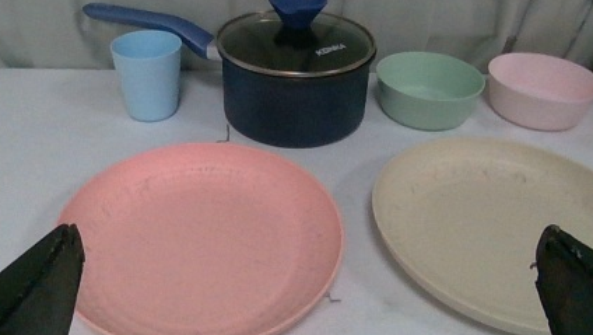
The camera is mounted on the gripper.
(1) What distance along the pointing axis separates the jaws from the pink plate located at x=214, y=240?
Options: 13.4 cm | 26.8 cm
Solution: 26.8 cm
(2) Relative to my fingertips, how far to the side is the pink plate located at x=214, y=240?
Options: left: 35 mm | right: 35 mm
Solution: left: 35 mm
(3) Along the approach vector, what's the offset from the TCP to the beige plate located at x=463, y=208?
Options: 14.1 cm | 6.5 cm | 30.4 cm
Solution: 30.4 cm
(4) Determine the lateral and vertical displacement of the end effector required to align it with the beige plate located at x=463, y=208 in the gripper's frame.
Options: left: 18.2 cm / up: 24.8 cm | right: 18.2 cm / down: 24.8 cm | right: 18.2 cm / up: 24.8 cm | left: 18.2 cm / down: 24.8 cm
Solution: right: 18.2 cm / down: 24.8 cm
